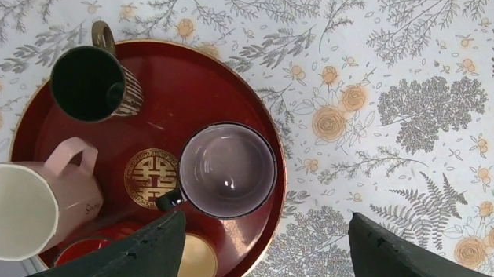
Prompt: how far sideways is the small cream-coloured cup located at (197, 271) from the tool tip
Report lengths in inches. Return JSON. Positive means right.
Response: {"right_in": -2.8}

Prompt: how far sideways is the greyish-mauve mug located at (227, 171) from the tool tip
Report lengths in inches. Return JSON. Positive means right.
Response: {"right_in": -1.8}

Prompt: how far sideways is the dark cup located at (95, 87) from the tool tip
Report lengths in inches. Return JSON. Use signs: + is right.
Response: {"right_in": -7.0}

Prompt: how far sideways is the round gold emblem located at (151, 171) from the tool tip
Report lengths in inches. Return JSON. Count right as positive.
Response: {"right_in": -5.3}

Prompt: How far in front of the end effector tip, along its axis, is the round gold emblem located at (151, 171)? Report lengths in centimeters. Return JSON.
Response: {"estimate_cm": 17.4}

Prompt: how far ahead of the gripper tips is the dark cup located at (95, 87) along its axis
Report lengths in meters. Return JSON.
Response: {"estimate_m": 0.210}

